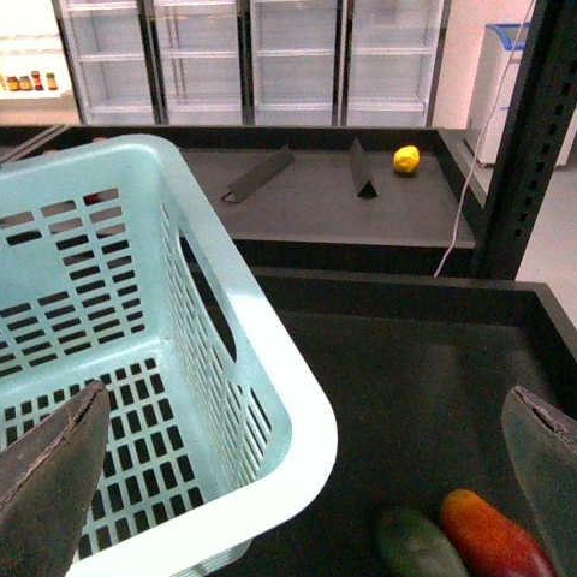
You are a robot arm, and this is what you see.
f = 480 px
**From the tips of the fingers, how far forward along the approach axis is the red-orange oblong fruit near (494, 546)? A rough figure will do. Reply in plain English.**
In the gripper's forward direction, the gap from the tips to the red-orange oblong fruit near (494, 546) measures 18 centimetres.

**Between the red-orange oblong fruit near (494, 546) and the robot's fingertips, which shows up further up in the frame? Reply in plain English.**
The robot's fingertips are further up in the frame.

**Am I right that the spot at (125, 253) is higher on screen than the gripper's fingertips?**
Yes.

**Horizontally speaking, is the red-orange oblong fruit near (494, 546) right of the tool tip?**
yes

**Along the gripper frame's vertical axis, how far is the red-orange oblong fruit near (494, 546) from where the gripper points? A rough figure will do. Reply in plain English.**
The TCP, moving up or down in the gripper frame to center on the red-orange oblong fruit near (494, 546), needs to go 34 centimetres down.

